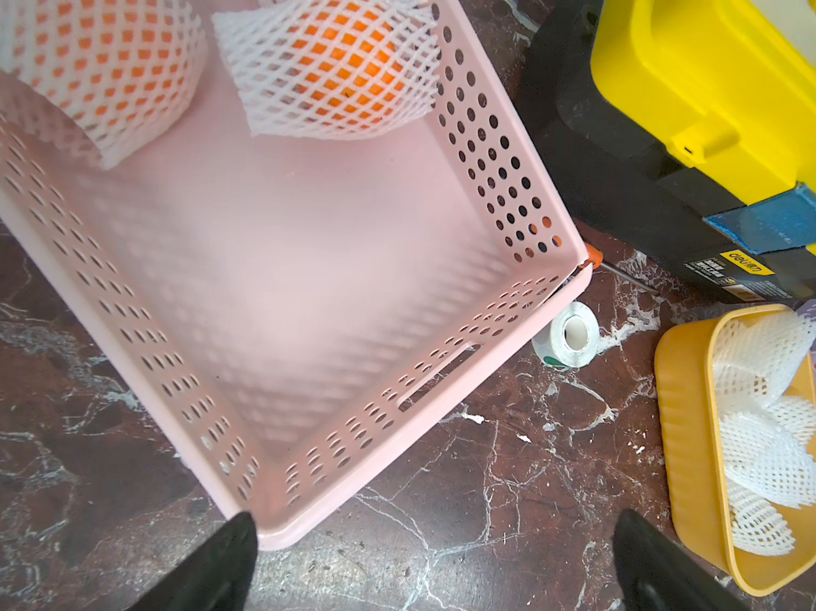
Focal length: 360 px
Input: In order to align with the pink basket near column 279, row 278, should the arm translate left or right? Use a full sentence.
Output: Compared with the jaws, the pink basket near column 279, row 278 is off to the left.
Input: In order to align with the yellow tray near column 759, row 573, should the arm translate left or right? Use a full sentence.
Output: Compared with the jaws, the yellow tray near column 759, row 573 is off to the right.
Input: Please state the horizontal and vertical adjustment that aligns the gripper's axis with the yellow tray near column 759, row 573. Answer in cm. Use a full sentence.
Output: Aligning the claw with the yellow tray near column 759, row 573 in gripper coordinates takes 30.2 centimeters to the right and 25.9 centimeters down.
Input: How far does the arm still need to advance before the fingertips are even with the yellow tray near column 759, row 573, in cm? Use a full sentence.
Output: The axial distance from the jaws to the yellow tray near column 759, row 573 is 13.7 centimeters.
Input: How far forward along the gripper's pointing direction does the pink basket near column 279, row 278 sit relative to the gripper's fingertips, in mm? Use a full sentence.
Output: Along the tool axis, the pink basket near column 279, row 278 sits beyond the tool tip by 176 millimeters.
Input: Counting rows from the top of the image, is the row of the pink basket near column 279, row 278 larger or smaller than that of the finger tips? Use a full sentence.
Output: The row number is smaller for the pink basket near column 279, row 278.
